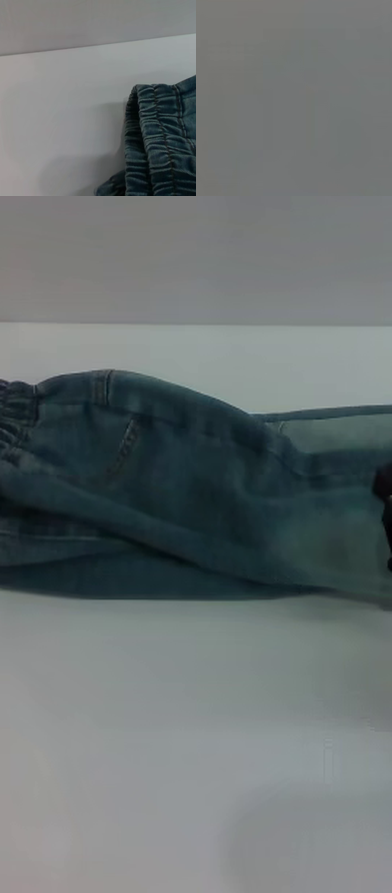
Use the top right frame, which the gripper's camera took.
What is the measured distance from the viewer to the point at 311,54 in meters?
0.439

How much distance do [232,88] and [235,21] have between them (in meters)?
0.060

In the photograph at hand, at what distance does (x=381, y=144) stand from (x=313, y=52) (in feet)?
0.317

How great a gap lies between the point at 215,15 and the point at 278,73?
0.075m

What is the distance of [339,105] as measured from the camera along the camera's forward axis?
1.446ft

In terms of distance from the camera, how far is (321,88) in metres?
0.444

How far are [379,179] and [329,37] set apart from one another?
129 mm

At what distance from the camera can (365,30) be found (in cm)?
41.4

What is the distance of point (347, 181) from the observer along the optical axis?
1.500ft

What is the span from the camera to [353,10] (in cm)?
41.4

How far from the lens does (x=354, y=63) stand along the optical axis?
0.425 metres

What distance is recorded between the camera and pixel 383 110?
0.425 metres

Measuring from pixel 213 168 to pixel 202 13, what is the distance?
0.491ft

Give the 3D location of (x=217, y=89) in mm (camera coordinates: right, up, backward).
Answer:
(-70, 8, -487)

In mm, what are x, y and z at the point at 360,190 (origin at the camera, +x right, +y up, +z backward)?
(59, -82, -454)

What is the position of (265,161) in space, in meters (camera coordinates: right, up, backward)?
(-0.027, -0.060, -0.487)

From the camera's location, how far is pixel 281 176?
484 millimetres

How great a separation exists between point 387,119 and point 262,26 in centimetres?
13.3
